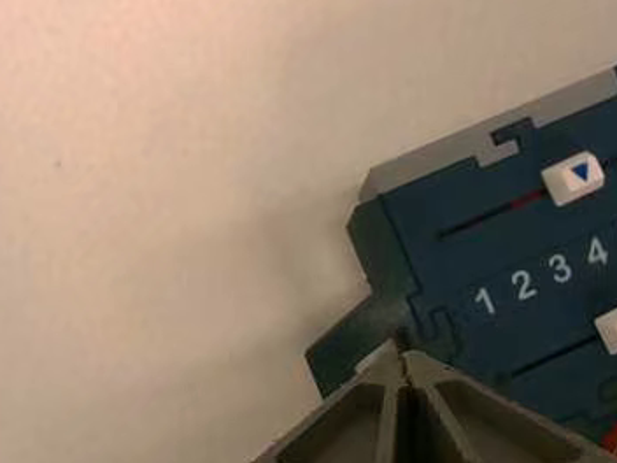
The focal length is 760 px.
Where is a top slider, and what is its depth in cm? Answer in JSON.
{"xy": [575, 176], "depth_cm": 26.2}
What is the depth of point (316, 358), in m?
0.27
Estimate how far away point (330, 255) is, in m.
0.36
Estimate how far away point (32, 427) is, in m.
0.35
